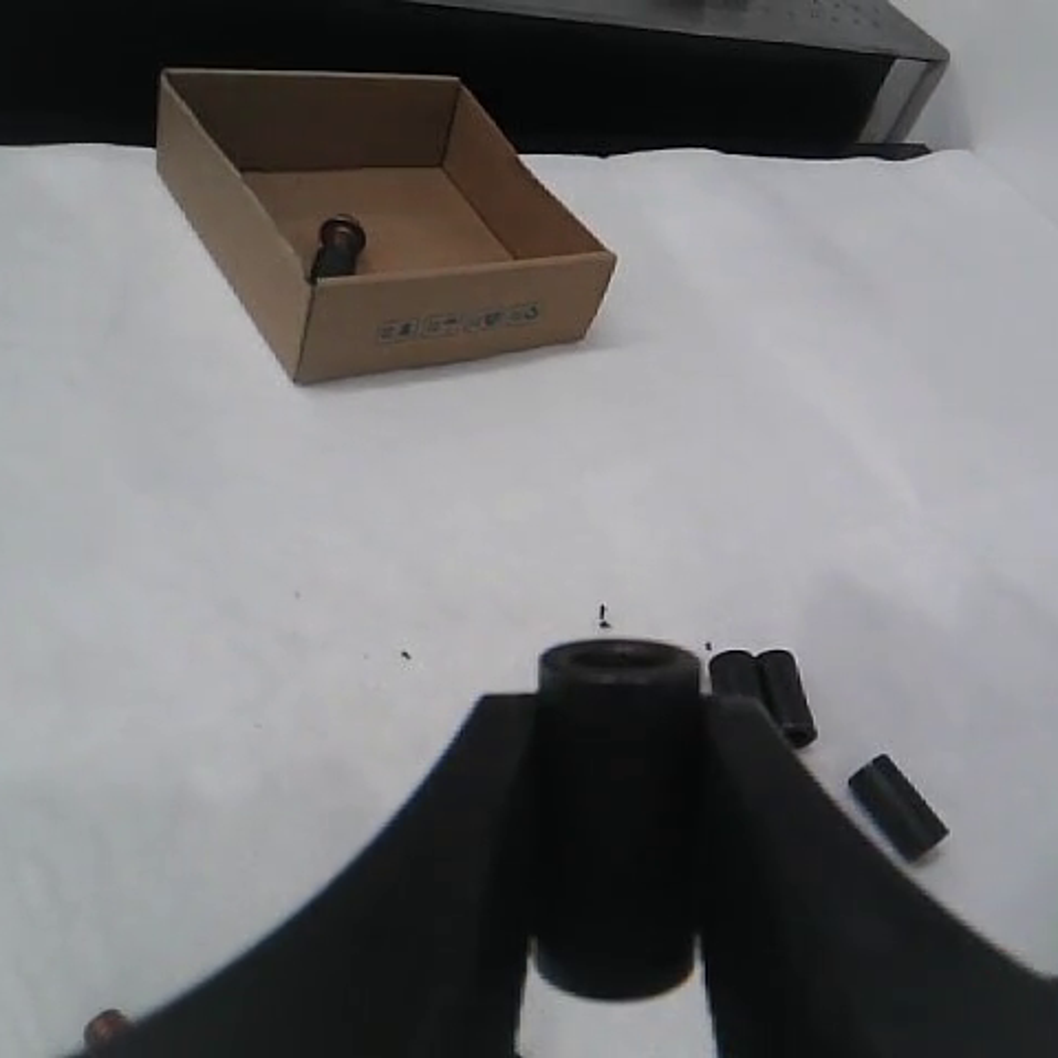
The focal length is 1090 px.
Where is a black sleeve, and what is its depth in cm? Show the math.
Location: (616, 752)
Edge pixels: (619, 638), (619, 1001)
Size in the image = 1001 - 638 = 363 px
Actual size ~ 3.5 cm
Distance = focal length * actual size / size in the image = 1090 * 3.5 / 363 = 10.5 cm
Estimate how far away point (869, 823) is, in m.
0.378
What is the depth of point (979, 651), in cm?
46.3
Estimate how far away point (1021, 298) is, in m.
0.732
